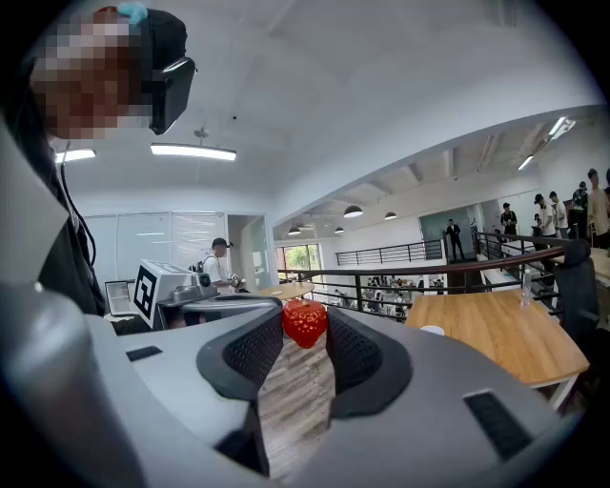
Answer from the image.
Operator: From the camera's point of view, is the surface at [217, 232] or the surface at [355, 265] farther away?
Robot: surface at [355, 265]
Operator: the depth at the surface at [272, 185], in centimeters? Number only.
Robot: 346
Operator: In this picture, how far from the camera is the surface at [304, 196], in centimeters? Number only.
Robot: 253
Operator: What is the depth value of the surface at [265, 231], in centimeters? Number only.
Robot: 333
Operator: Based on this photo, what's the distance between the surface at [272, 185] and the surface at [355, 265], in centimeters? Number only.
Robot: 671
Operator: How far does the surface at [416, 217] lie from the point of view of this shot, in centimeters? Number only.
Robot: 557
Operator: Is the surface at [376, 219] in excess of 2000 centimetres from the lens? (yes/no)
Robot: No
